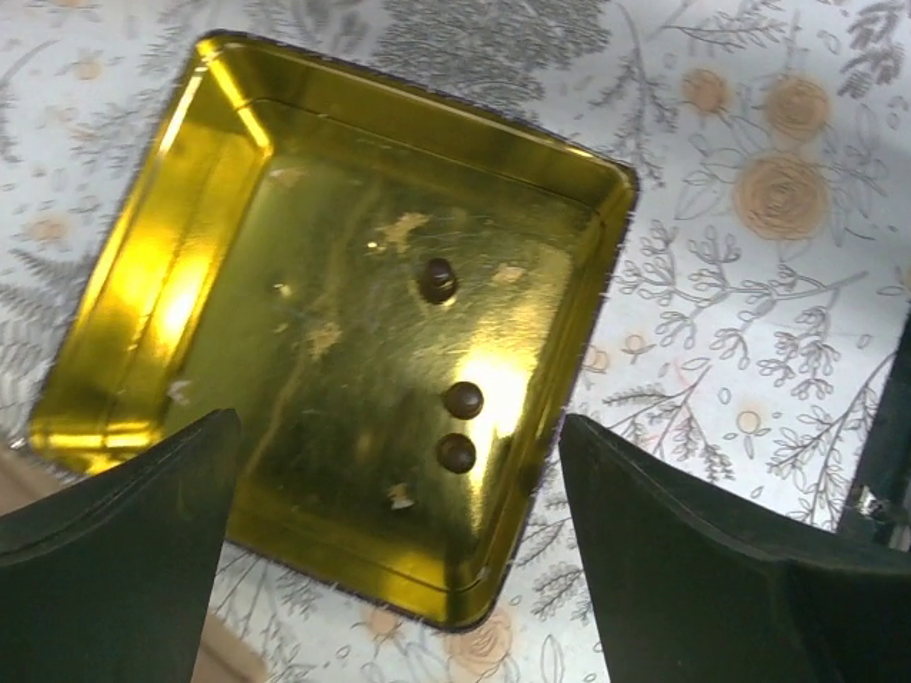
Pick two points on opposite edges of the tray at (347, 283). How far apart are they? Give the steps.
Physical size ≈ 17.7 cm
Edges: (247, 546), (432, 93)
Apparent size = √((432 - 247)² + (546 - 93)²) = 489 px
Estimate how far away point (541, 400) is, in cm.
24.6
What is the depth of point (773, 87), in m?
0.266
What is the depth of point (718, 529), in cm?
7.9
